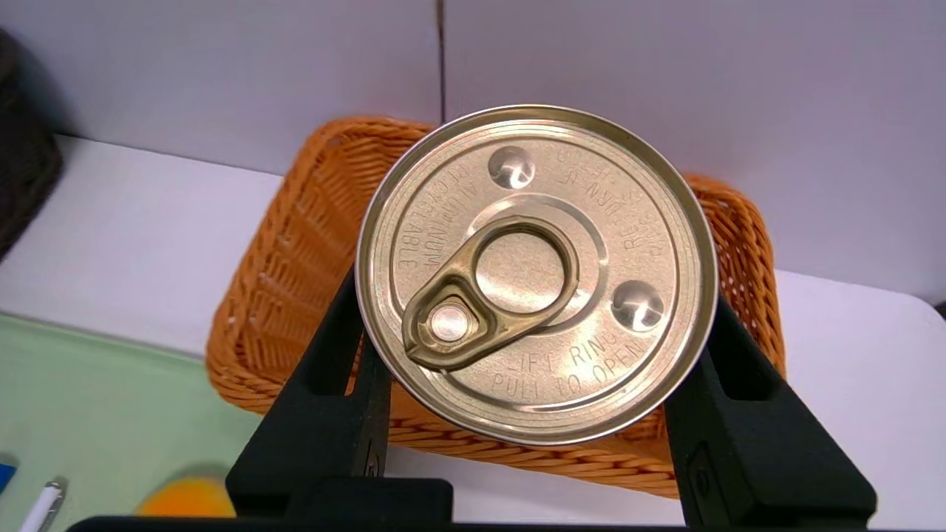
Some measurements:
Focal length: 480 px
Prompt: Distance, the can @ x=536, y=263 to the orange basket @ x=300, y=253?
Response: 23.3 centimeters

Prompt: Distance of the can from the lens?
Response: 9.5 centimeters

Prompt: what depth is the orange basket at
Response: 29.5 centimeters

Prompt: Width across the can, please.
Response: 7.3 centimeters

